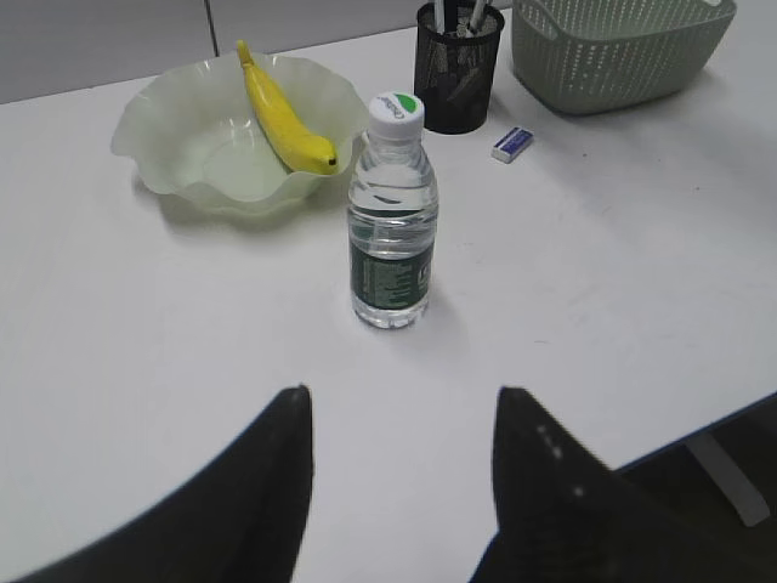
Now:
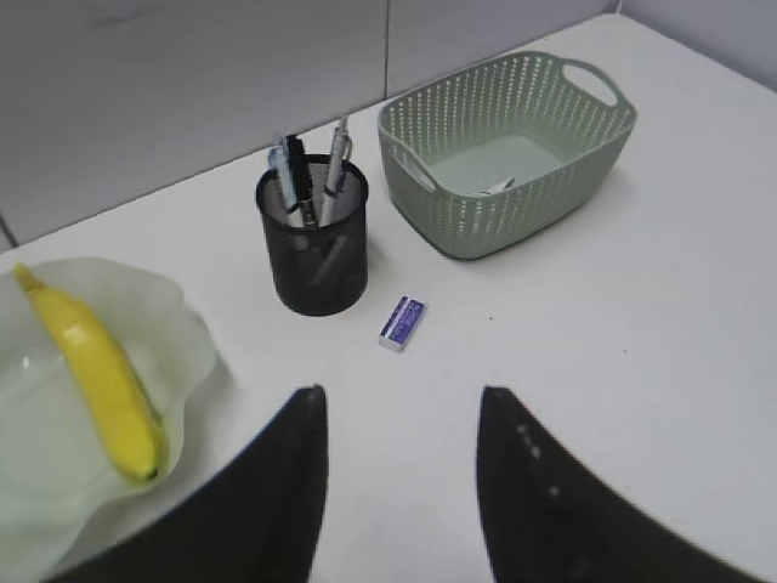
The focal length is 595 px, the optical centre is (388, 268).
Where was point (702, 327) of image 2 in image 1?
[768, 182]
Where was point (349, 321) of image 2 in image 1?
[469, 140]
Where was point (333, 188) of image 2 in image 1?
[474, 26]
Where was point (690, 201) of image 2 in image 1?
[775, 104]
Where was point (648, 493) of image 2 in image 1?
[700, 270]
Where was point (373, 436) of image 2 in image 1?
[480, 206]
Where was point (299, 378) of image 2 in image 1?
hidden
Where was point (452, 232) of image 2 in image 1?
[564, 82]
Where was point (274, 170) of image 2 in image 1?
[432, 4]
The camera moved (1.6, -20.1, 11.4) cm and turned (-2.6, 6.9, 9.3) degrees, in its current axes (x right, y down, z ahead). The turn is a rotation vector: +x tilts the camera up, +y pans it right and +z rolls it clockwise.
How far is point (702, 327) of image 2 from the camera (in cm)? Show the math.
Match in image 1: (768, 182)
Lens distortion: small
Without the rotation = (768, 182) rotated by (2.6, -6.9, -9.3) degrees = (658, 109)
Shift in y = 109 − 327 = -218 px
Pixels from centre = 109 − 268 = -159 px
Depth = (focal length × move down − pixels from centre × move ahead) ÷ shift = (595 × (-20.1) − (-159) × 11.4) ÷ (-218) = (-11959.5 − (-1812.6)) ÷ (-218) = -10146.9 ÷ (-218) = 46.5 cm
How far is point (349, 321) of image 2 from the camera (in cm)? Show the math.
Match in image 1: (469, 140)
Lens distortion: small
Without the rotation = (469, 140) rotated by (2.6, -6.9, -9.3) degrees = (374, 107)
Shift in y = 107 − 321 = -214 px
Pixels from centre = 107 − 268 = -161 px
Depth = (focal length × move down − pixels from centre × move ahead) ÷ shift = (595 × (-20.1) − (-161) × 11.4) ÷ (-214) = (-11959.5 − (-1835.4)) ÷ (-214) = -10124.1 ÷ (-214) = 47.3 cm
